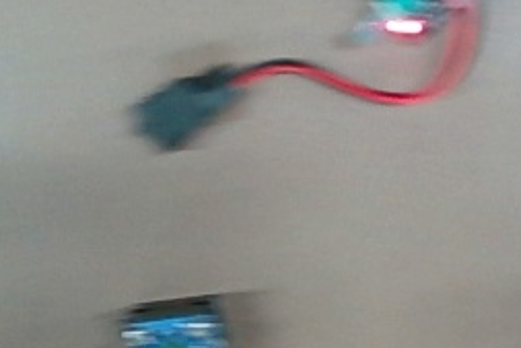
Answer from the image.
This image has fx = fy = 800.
1. Find the distance between the black connector at x=188, y=106 and the camera. In mm, please. A rough figure will do. Reply in plain English.
Roughly 287 mm.
2. i wonder if the black connector at x=188, y=106 is wider than 30 mm
Nope.
3. Determine the length of the black connector at x=188, y=106. In mm, please. A rough figure will do. Reply in plain English.
Roughly 38 mm at its longest.
